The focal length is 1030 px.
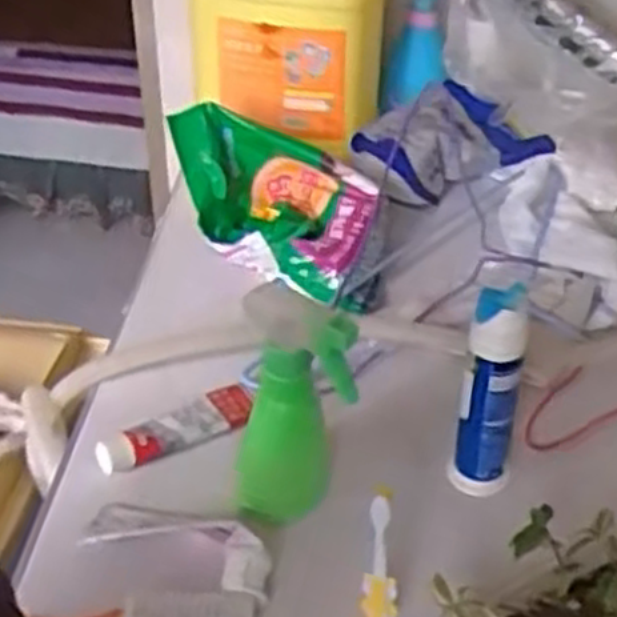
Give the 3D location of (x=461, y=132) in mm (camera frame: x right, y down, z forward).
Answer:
(162, -186, 1077)

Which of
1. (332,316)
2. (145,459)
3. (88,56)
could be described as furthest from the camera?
(88,56)

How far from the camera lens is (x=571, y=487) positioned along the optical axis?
74.8 centimetres

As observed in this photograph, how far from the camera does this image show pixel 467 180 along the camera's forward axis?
1.06 meters

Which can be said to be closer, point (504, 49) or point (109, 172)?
point (504, 49)

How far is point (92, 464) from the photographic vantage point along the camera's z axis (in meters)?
0.78

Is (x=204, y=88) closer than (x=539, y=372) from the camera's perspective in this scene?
No

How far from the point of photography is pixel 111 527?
2.384 feet

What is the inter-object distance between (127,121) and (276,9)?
1565 mm

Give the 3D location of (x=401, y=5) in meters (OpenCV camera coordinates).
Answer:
(0.098, -0.320, 1.072)

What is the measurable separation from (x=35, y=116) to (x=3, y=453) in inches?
69.98

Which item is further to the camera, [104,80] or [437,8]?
[104,80]

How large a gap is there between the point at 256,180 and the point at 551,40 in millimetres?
350

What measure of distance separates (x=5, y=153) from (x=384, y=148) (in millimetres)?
1778

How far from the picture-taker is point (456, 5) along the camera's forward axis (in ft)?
3.42

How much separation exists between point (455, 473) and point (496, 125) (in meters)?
0.48

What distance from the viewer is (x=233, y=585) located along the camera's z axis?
2.177 ft

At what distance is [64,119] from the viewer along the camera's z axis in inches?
99.21

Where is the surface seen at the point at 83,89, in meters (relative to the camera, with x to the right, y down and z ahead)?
(-0.537, -0.523, 2.470)

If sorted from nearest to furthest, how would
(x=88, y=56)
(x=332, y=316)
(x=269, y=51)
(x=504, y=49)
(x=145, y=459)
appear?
(x=332, y=316), (x=145, y=459), (x=269, y=51), (x=504, y=49), (x=88, y=56)

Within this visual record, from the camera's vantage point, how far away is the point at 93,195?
2.60 metres

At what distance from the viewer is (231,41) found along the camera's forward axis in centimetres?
101.2

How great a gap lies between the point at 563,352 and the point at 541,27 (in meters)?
0.41
